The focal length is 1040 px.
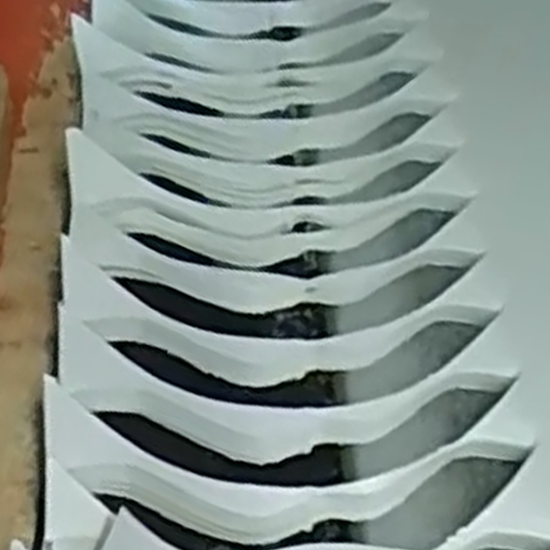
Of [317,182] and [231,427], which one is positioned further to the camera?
[317,182]

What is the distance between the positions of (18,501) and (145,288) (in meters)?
0.12

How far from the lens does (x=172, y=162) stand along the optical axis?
0.56 meters

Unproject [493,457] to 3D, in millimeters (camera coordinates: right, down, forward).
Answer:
(93, 78, 456)

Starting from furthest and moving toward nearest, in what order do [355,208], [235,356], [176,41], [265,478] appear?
[176,41], [355,208], [235,356], [265,478]

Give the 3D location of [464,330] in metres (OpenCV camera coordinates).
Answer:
(0.089, 0.027, 0.511)

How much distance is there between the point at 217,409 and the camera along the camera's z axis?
1.488ft

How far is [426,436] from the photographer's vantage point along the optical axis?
1.522 feet

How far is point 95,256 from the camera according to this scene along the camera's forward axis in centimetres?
50.3

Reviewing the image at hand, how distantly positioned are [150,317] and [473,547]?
177 millimetres

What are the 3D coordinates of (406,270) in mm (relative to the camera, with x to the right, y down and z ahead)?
(65, -2, 534)

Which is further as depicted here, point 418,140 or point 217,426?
point 418,140

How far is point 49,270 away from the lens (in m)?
0.52

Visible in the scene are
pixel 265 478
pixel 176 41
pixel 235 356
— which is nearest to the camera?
pixel 265 478

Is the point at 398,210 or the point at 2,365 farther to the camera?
the point at 398,210

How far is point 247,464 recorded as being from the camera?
44.5 cm

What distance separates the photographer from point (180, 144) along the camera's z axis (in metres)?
0.57

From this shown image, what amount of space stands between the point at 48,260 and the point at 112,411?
107 millimetres

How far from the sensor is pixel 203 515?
42.8cm

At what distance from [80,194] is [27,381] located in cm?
10.3

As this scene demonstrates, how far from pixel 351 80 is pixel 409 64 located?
0.04m

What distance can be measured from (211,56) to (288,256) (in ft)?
0.51

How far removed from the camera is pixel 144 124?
580 mm
